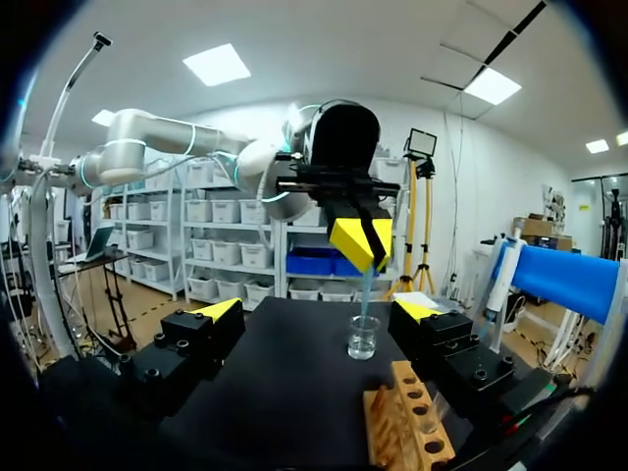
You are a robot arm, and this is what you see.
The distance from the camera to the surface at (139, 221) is 2.02 m.
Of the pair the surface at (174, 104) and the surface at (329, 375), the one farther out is the surface at (174, 104).
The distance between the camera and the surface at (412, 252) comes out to 2.24 m.
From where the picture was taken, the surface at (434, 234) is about 2.25 m away.
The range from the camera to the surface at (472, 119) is 2.13 m.
